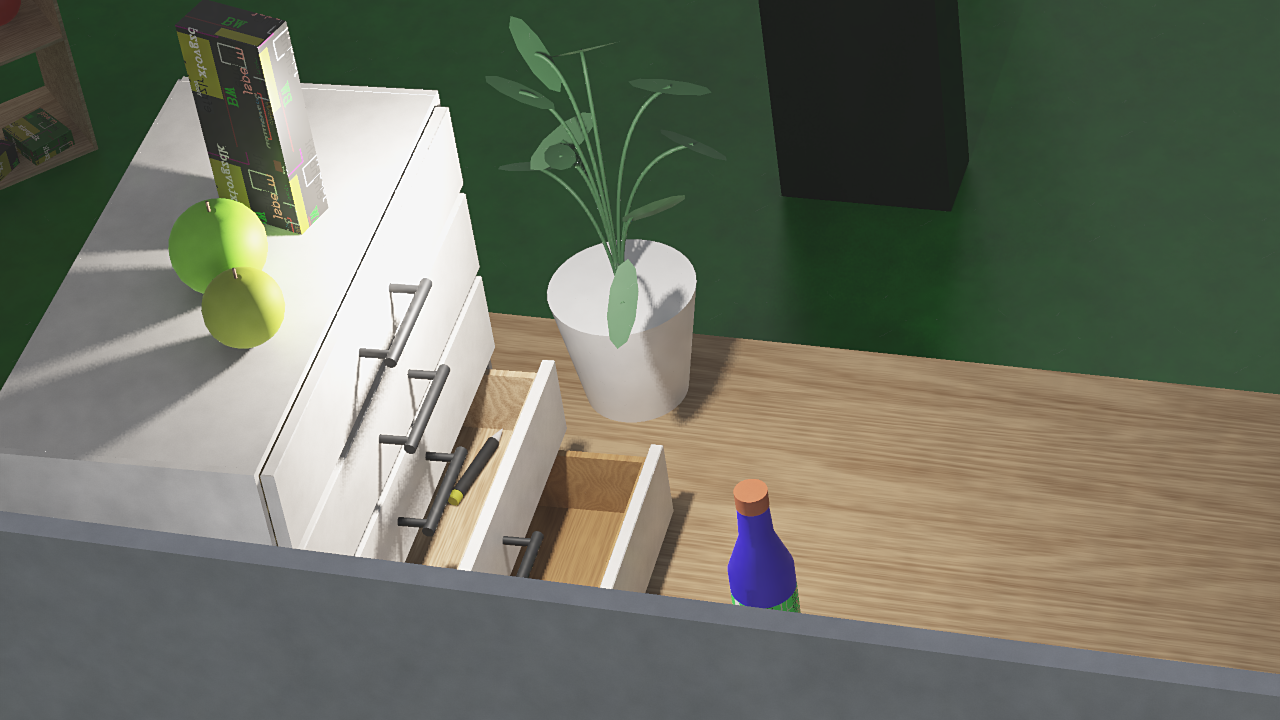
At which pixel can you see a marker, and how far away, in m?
[474, 469], 3.222 m

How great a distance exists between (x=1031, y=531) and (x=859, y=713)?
0.89 metres

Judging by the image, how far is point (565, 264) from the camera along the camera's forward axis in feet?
11.20

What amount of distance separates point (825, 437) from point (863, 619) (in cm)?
25.7

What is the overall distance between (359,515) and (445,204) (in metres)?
0.32

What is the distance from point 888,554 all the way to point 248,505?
766mm

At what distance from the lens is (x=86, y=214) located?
4910mm

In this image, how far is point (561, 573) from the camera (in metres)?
3.26

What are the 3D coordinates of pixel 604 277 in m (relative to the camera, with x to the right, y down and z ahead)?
(-0.035, -0.082, 3.392)

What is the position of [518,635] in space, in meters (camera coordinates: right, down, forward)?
(-0.086, 0.196, 2.434)

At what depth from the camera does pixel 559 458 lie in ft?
10.78

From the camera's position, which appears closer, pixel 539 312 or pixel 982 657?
pixel 982 657

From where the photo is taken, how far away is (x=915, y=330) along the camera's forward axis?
4.50 m

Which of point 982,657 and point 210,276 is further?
point 210,276

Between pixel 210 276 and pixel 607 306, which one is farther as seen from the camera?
pixel 607 306

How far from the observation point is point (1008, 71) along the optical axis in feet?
16.09

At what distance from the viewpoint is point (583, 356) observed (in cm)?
336.9

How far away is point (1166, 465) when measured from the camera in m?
3.29
